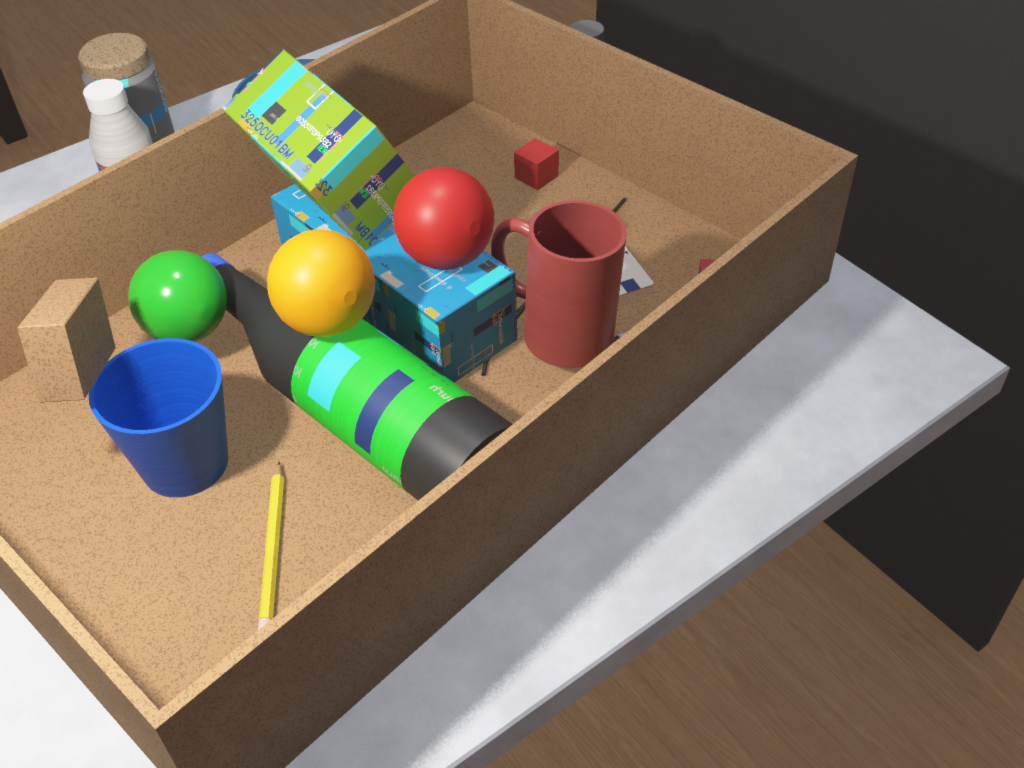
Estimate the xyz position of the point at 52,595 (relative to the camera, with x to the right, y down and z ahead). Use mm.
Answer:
(-234, 108, 575)

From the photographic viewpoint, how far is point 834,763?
1.277 meters

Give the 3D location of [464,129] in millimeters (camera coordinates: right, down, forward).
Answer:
(-44, -237, 1053)

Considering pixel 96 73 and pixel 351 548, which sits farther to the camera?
pixel 96 73

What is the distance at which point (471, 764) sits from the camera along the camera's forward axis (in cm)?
64.6

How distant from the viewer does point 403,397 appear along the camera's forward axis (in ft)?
2.360

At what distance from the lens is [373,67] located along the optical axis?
96.7 cm

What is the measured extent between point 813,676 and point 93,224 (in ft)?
3.171

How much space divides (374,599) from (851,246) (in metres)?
0.798

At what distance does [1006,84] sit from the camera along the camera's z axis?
0.976m

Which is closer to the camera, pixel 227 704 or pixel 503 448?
pixel 227 704

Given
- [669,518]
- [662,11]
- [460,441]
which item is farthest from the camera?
[662,11]

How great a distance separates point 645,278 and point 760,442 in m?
0.179

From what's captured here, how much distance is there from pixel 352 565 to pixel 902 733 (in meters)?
0.944

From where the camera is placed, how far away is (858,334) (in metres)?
0.857

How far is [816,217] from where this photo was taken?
31.98 inches

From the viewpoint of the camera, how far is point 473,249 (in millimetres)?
776
